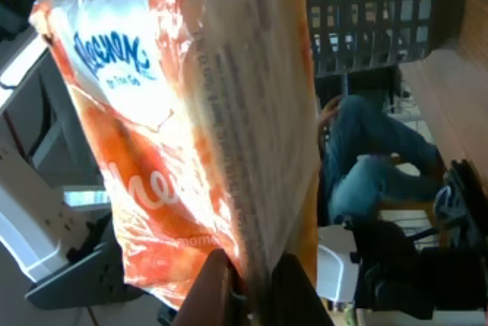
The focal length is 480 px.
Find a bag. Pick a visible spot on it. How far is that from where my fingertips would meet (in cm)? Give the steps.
Where the fingertips would meet: at (266, 275), depth ≈ 9.5 cm
Bag: at (178, 37), depth ≈ 7.0 cm
Forward = object depth − fingertip depth = 7.0 − 9.5 = -2.5 cm
Right of the fingertips ≈ -1.3 cm
Down from the fingertips ≈ -4.4 cm
Total distance = √(forward² + right² + down²) = √((-2.5)² + (-1.3)² + (-4.4)²) = 5.2 cm
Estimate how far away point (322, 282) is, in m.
0.469
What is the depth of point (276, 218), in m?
0.089
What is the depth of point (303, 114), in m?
0.097
